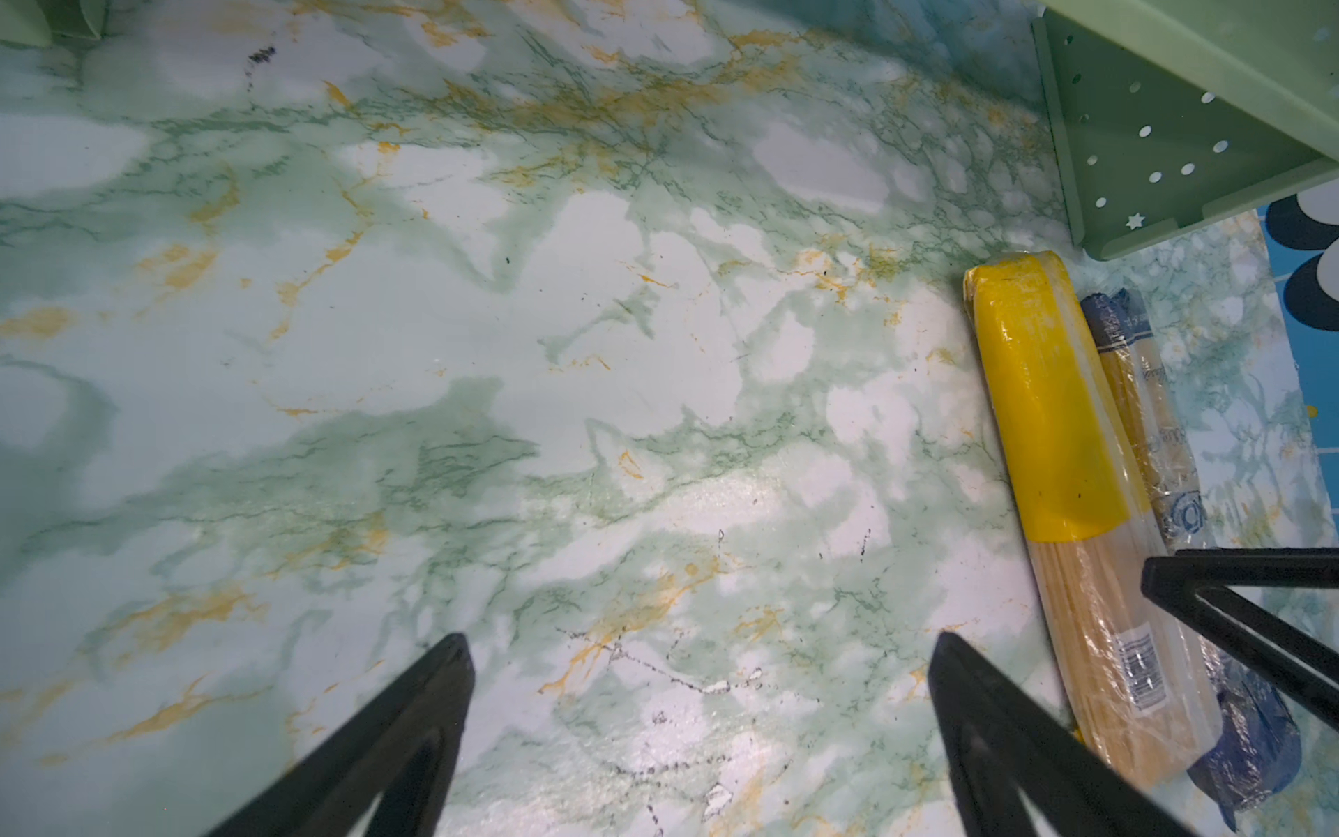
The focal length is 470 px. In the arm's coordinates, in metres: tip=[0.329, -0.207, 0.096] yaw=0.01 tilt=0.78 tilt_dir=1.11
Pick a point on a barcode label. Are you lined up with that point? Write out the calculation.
Barcode label: pixel (1137, 649)
Going straight down, the gripper lands at: (599, 588)
Gap right in the picture ≈ 0.265 m
Gap up in the picture ≈ -0.044 m
Picture right, in the arm's axes = (cos(yaw), sin(yaw)) = (cos(0.01), sin(0.01)) = (1.000, 0.010)
Picture up, in the arm's axes = (-sin(yaw), cos(yaw)) = (-0.010, 1.000)
Move = gap right × picture right + gap up × picture up = 0.265 × (1.000, 0.010) + (-0.044) × (-0.010, 1.000) = (0.265, -0.041) m
Goal = tip + move = (0.329, -0.207) + (0.265, -0.041) = (0.594, -0.248) m
Length of the move = √(0.265² + (-0.041)²) = 0.268 m
Lined up (within 0.02 m)? 0.268 ≥ 0.02, so no
